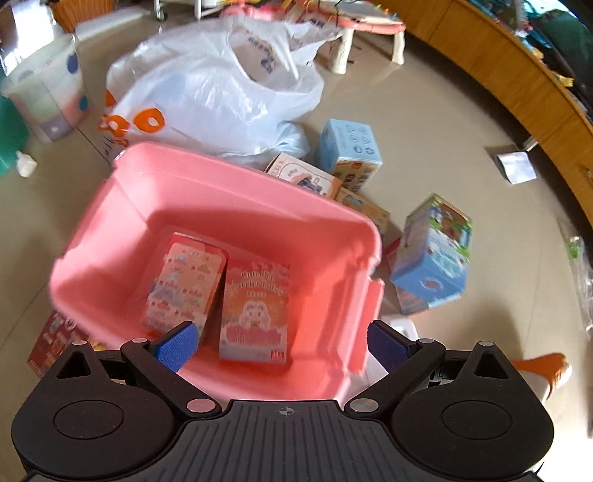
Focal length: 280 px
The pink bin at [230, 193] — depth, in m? 0.273
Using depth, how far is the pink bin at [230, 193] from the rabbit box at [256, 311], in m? 0.124
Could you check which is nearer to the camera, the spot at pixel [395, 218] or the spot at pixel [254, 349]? spot at pixel [254, 349]
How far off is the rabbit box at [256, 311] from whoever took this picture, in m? 0.283
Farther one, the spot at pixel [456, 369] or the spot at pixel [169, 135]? spot at pixel [169, 135]
